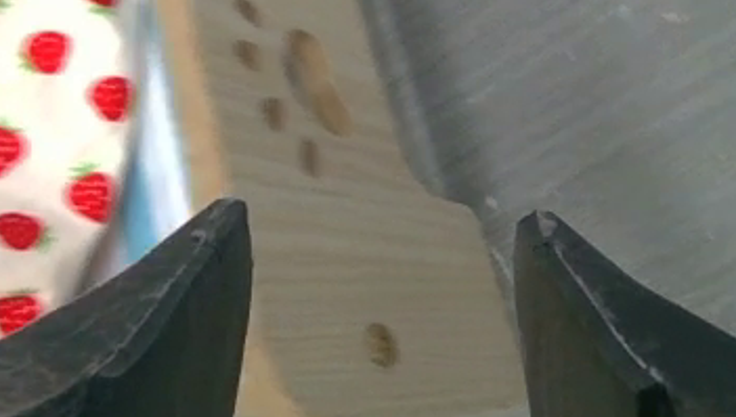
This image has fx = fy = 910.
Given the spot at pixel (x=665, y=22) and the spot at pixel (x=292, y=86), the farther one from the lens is the spot at pixel (x=665, y=22).
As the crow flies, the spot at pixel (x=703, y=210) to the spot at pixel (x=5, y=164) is 23 centimeters.
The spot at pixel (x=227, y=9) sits 24 centimeters from the camera.
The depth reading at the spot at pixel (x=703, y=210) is 30 centimeters.
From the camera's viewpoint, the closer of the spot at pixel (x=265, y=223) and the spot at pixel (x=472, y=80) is the spot at pixel (x=265, y=223).
